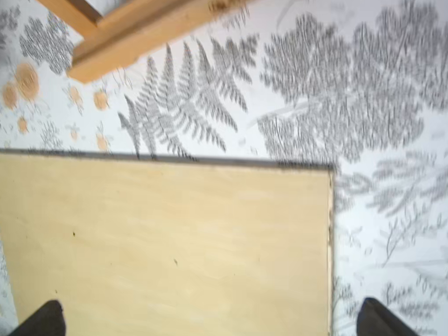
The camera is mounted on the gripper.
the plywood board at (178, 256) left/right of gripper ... Left.
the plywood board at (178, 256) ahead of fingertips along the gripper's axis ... 6.0 inches.
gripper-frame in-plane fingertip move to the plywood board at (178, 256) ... Left 1.2 inches and down 5.1 inches.
